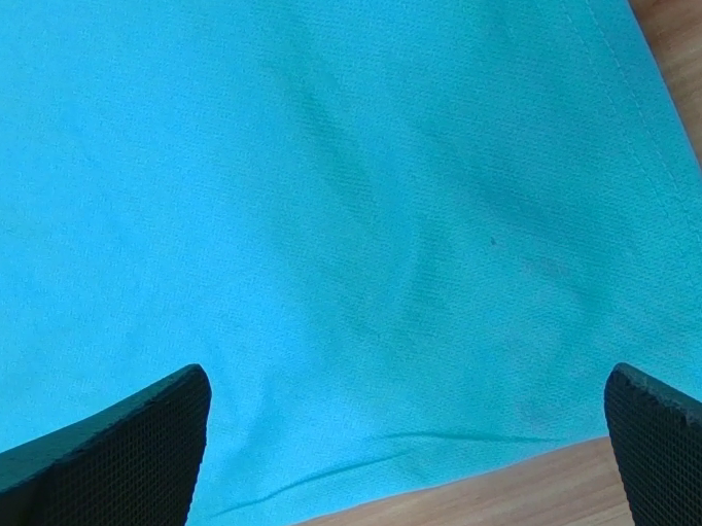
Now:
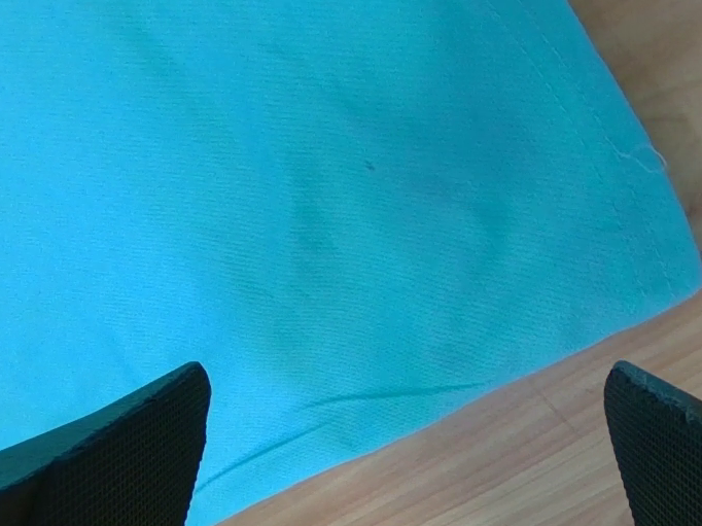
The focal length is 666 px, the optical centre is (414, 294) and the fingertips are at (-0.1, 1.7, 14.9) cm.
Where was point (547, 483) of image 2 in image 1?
out of view
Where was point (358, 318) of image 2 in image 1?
[453, 367]
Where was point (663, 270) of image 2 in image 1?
out of view
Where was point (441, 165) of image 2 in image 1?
[555, 250]
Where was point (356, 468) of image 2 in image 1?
[419, 498]
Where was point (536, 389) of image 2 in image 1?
[599, 451]
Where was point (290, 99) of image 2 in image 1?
[433, 174]
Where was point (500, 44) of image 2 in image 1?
[624, 162]
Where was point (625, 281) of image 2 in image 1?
[700, 372]
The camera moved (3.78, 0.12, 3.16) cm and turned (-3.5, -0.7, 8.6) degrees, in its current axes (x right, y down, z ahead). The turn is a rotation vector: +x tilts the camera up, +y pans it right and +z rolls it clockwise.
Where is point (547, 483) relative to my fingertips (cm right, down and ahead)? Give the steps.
Match in image 1: out of view, so can't triangulate
Depth by eye: about 22.0 cm
Right of the camera = (x - centre x) * depth / focal length = (547 - 414) * 22.0 / 666 = 4.4 cm
Down from the camera = (y - centre y) * depth / focal length = (483 - 294) * 22.0 / 666 = 6.2 cm
Offset = (right, down, depth) - fingertips = (4.4, 6.2, 22.0) - (-0.1, 1.7, 14.9) = (4.5, 4.5, 7.1) cm
Between the fingers? no
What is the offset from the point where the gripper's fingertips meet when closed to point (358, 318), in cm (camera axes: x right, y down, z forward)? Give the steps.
Match in image 1: (453, 367)
Lens distortion: small
With the camera's turn undone = (453, 367) rotated by (3.5, 0.7, -8.6) degrees = (468, 319)
Shift in x = 468 - 358 = 110 px
Pixels from centre = 468 - 414 = 54 px
Depth = (focal length * move right - pixels from centre * move ahead) / shift = (666 * 3.78 - 54 * 3.16) / 110 = (2517.48 - 170.64) / 110 = 2346.84 / 110 = 21.3 cm
Right of the camera = (x - centre x) * depth / focal length = (358 - 414) * 21.3 / 666 = -1.8 cm
Down from the camera = (y - centre y) * depth / focal length = (318 - 294) * 21.3 / 666 = 0.8 cm
Offset = (right, down, depth) - fingertips = (-1.8, 0.8, 21.3) - (-0.1, 1.7, 14.9) = (-1.7, -0.9, 6.4) cm
Between the fingers? no
